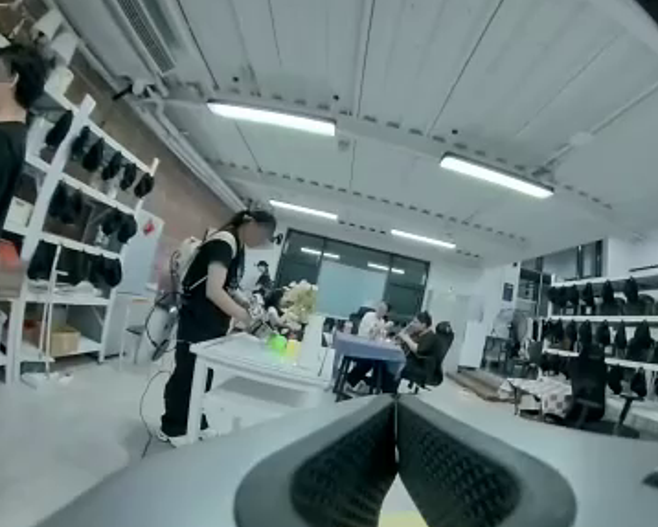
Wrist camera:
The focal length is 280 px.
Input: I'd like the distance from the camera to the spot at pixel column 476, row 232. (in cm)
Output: 432.7 cm
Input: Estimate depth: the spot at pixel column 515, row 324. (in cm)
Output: 435.5 cm
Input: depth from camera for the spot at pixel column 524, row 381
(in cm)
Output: 232.3 cm
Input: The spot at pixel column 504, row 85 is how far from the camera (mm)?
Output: 1596 mm
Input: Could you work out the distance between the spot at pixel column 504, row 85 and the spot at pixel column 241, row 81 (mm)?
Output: 2399 mm
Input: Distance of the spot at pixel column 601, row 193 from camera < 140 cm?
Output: No
